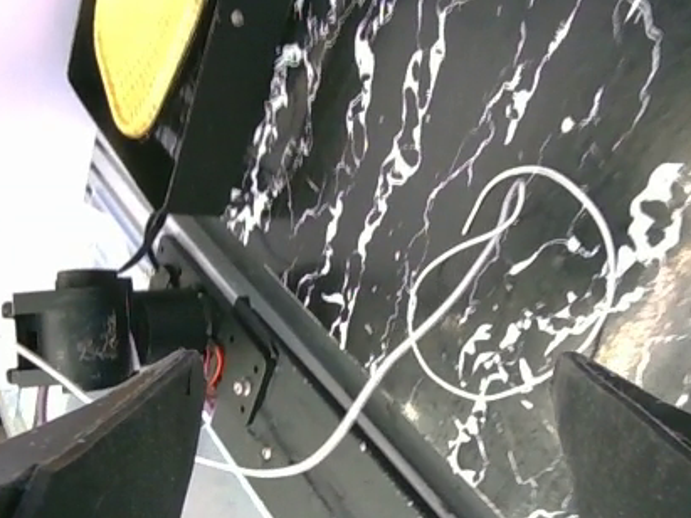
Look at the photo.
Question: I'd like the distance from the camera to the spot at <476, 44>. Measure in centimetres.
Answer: About 35.4cm from the camera.

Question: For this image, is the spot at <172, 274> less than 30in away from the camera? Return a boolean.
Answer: True

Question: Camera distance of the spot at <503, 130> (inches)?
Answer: 13.4in, roughly.

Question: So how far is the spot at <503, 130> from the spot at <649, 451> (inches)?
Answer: Around 10.7in, point to point.

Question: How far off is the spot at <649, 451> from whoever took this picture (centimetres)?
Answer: 9.0cm from the camera.

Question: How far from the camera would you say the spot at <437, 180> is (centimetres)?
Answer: Around 37.8cm.

